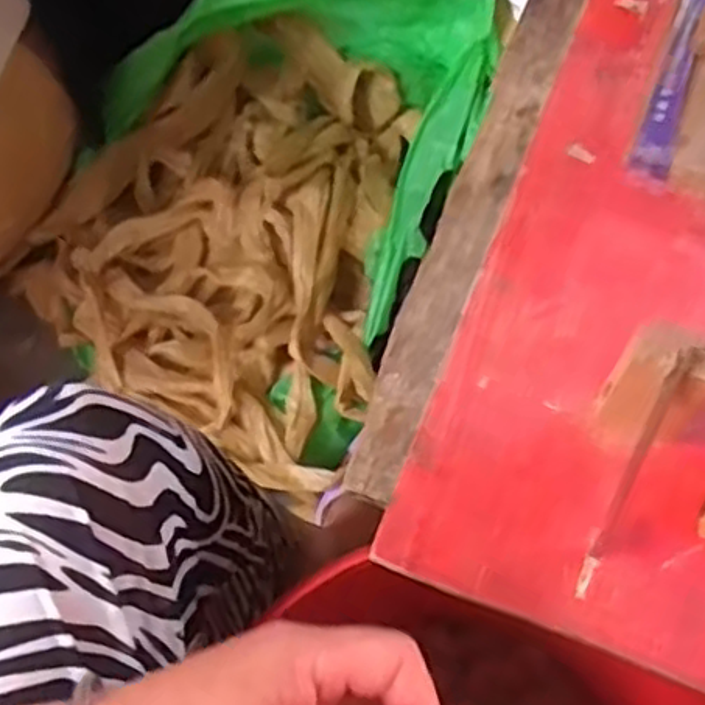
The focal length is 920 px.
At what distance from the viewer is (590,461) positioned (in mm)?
397

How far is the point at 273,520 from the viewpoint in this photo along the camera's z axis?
1.837 ft

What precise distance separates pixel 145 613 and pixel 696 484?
25.2cm

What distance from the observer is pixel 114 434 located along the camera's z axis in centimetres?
43.4

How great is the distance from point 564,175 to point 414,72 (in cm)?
48.4

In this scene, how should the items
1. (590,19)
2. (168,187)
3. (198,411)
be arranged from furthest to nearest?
(168,187)
(198,411)
(590,19)

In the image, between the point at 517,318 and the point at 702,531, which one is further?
the point at 517,318

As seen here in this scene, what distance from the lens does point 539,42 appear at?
19.58 inches

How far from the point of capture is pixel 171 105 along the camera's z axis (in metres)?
0.892

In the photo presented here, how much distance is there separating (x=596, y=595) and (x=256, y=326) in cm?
49.1

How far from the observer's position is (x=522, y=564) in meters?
0.382

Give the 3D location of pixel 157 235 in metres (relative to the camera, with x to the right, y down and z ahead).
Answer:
(-0.177, -0.103, 0.854)

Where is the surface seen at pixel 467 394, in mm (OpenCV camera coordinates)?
(52, 20, 416)

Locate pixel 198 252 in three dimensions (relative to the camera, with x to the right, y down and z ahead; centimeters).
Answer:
(-14.0, -8.8, 85.5)

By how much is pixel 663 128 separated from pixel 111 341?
0.534 meters

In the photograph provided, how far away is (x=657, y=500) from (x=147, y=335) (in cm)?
55.8

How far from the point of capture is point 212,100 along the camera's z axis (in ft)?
2.931

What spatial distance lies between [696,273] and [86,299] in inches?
22.67

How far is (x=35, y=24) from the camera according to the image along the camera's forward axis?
0.738 metres

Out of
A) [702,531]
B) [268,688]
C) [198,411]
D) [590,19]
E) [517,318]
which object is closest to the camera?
[268,688]

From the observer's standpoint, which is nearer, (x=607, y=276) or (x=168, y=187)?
(x=607, y=276)

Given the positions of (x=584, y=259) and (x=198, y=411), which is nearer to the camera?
(x=584, y=259)

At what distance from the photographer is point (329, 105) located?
0.903 meters
